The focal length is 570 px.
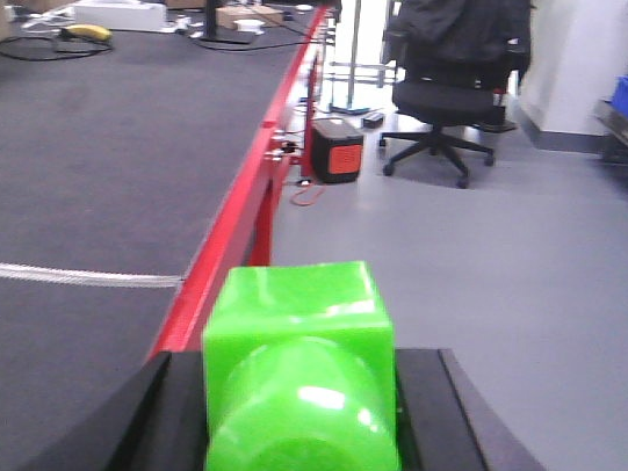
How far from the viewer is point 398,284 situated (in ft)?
6.820

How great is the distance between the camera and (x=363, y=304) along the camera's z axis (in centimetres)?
10.3

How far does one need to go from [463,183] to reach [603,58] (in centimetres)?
108.1

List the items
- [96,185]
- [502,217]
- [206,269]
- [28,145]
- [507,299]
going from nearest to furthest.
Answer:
[206,269] < [96,185] < [28,145] < [507,299] < [502,217]

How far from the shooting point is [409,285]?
6.838 ft

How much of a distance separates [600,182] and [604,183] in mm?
18

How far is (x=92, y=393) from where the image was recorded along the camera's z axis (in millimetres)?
568

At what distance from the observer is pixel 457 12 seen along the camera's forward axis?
2.798 m

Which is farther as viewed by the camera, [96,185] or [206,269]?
[96,185]

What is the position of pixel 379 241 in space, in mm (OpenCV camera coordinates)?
(261, 26, 2323)

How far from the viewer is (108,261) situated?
0.774 m

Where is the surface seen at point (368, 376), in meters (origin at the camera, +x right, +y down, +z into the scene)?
(0.009, 0.023, 0.095)

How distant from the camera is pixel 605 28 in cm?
303.2

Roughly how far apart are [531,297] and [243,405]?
2166mm

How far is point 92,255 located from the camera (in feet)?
2.568

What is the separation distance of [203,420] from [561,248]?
252.7 centimetres

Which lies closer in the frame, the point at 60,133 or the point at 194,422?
the point at 194,422
